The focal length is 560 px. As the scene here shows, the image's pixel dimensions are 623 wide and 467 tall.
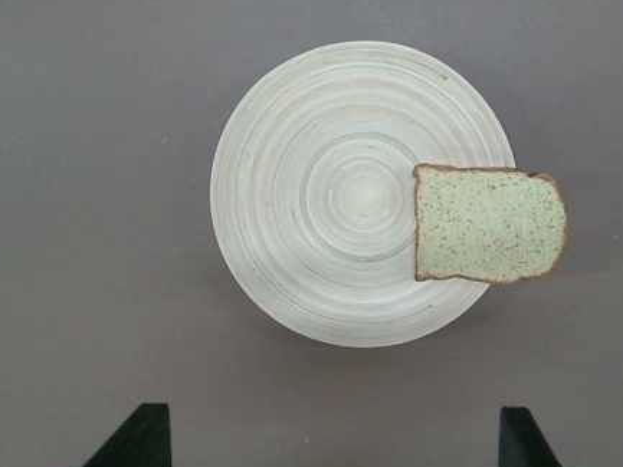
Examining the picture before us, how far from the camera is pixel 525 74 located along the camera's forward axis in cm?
52.5

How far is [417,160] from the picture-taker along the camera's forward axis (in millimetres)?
541

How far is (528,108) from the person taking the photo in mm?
531

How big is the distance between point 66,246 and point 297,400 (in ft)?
0.965

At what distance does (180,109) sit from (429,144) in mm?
253

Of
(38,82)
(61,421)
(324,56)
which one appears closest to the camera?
(324,56)

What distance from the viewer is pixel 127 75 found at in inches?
22.57

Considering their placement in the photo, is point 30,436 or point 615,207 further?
point 30,436

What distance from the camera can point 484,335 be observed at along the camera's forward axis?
1.910 ft

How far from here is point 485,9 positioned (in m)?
0.518

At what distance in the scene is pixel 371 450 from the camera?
62.2cm

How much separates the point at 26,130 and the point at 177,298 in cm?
23.0

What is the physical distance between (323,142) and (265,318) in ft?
0.650

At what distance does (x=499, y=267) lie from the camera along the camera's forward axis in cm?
50.7

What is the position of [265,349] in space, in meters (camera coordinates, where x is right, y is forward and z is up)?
(-0.048, 0.615, -0.125)

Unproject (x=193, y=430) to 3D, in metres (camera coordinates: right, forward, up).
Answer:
(-0.128, 0.641, -0.217)

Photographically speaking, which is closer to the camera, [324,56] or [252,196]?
[324,56]

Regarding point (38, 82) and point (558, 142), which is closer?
point (558, 142)

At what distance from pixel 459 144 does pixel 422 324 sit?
0.596ft

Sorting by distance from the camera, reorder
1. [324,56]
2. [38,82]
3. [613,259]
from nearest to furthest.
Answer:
[324,56] < [613,259] < [38,82]

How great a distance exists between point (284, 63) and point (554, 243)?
31.2cm

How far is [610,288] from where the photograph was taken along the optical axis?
555mm

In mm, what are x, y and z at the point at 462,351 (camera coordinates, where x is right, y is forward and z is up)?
(162, 588, -126)
